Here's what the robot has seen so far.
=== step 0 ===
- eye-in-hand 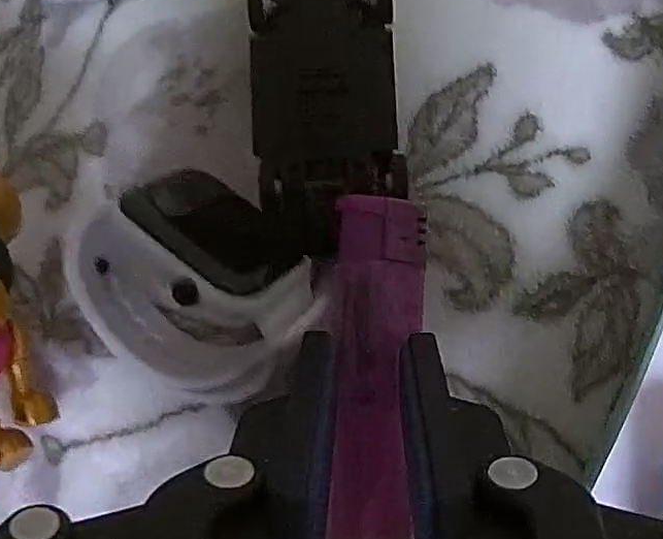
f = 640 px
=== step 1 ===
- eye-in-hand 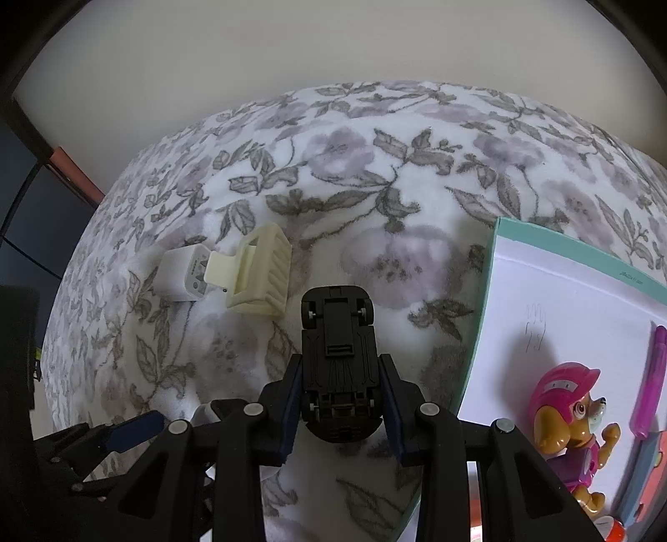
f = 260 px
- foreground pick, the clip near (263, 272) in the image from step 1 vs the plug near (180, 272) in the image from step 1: The clip.
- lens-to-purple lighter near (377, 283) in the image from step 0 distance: 121 mm.
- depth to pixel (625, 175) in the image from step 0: 139 mm.
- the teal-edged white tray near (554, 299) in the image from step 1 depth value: 110 mm.
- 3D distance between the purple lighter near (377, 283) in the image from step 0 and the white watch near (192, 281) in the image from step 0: 37 mm.
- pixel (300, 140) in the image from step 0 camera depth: 138 mm.
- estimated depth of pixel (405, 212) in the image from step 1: 160 mm.
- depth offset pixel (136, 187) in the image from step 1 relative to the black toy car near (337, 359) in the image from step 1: 242 mm.
